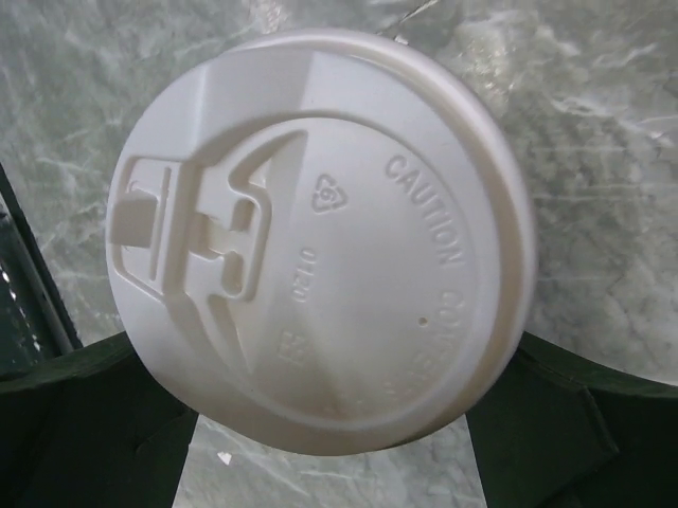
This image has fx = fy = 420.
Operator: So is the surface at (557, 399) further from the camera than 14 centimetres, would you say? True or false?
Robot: False
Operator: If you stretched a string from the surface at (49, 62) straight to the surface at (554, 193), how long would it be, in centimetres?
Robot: Roughly 27.8 centimetres
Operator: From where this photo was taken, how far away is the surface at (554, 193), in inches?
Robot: Roughly 6.6 inches
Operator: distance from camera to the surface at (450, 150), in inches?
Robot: Roughly 2.5 inches
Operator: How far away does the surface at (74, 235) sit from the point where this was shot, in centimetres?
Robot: Roughly 25.5 centimetres
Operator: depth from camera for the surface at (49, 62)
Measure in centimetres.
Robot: Roughly 23.7 centimetres
